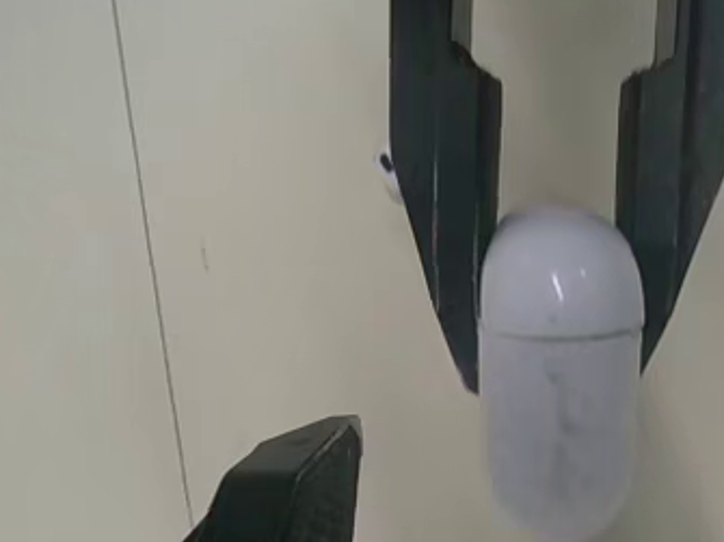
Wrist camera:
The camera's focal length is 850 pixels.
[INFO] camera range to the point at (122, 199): 347 mm
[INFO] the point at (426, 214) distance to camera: 122 mm
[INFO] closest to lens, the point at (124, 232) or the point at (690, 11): the point at (690, 11)
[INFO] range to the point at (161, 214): 332 mm
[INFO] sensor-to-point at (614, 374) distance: 104 mm
